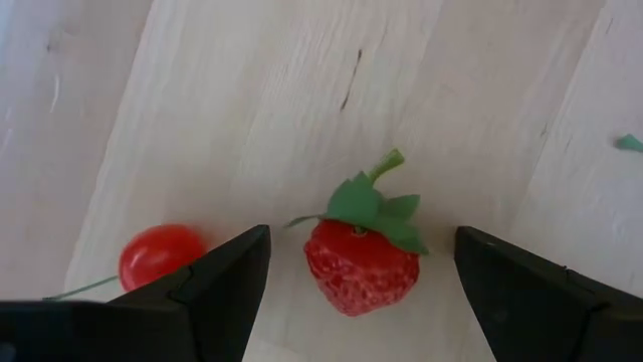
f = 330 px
To pass between the red cherry near x=159, y=254 and the red toy strawberry near x=359, y=266 without going around either, which side of the red cherry near x=159, y=254 should the fingers skim past, left or right?
right
If a divider is placed between the red cherry near x=159, y=254 and the red toy strawberry near x=359, y=266, on which side of it in the image does the red toy strawberry near x=359, y=266 end up, left or right?
right
